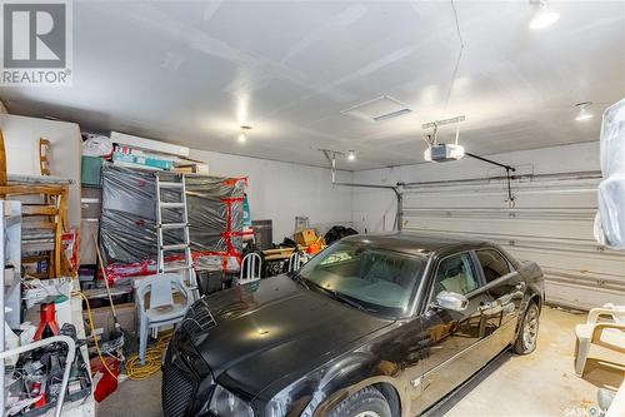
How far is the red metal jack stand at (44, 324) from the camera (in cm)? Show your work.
Opposite edges: (46, 303), (46, 338)
True size: about 18.5 cm
Apparent size = 338 - 303 = 35 px
Focal length: about 280 px
Depth = focal length * true size / apparent size = 280 * 18.5 / 35 = 148.0 cm
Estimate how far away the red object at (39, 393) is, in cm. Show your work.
Opposite edges: (39, 382), (39, 407)
True size: about 11.1 cm
Apparent size = 407 - 382 = 25 px
Depth = focal length * true size / apparent size = 280 * 11.1 / 25 = 124.3 cm
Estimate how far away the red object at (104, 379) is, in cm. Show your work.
Opposite edges: (96, 356), (101, 402)
True size: about 38.8 cm
Apparent size = sqrt((101 - 96)^2 + (402 - 356)^2) = 46 px
Depth = focal length * true size / apparent size = 280 * 38.8 / 46 = 236.2 cm
